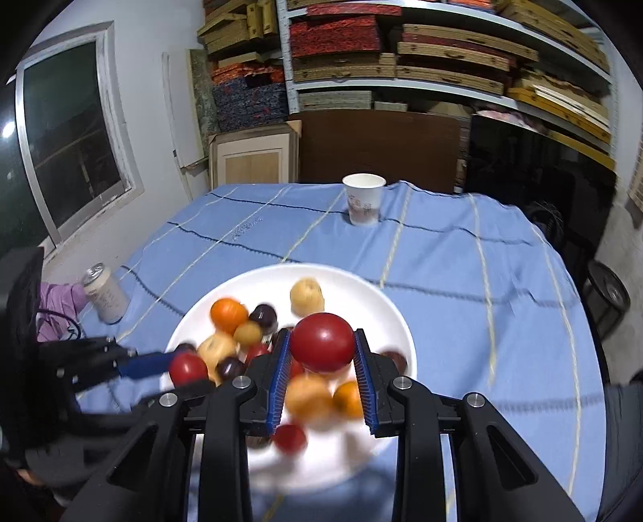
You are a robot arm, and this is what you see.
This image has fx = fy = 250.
[request] In image coordinates where y increases downward, which object has the smaller y value: the paper cup or the red tomato at 322,341?
[reply] the paper cup
[request] For which would a laser rangefinder at the camera measure a longer light flight time: the red tomato at 322,341 or the paper cup?
[reply] the paper cup
